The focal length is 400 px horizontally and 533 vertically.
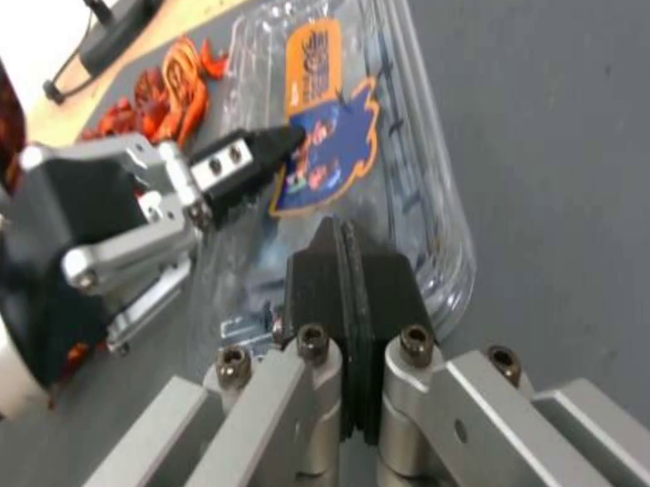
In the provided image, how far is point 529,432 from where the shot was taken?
0.067m

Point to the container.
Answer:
[355,144]

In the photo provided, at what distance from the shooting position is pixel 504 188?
166 millimetres

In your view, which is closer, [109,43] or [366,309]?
[366,309]

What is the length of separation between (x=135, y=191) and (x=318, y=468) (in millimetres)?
102

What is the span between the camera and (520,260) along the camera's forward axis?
150mm

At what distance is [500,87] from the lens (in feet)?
0.631

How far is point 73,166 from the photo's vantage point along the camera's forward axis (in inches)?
5.10

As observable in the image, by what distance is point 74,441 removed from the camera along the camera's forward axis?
22.2 centimetres

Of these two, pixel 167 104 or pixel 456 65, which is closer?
pixel 456 65

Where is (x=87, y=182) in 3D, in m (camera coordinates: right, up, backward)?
(-0.080, 0.016, -0.131)

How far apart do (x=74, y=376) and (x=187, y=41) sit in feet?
0.762

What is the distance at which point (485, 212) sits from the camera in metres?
0.166

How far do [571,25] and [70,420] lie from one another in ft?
1.018

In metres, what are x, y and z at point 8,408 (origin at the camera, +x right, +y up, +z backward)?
(-0.110, -0.043, -0.135)

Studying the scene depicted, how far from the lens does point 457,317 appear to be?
150 millimetres

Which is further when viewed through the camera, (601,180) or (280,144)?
(280,144)

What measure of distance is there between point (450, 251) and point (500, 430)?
9.7 centimetres
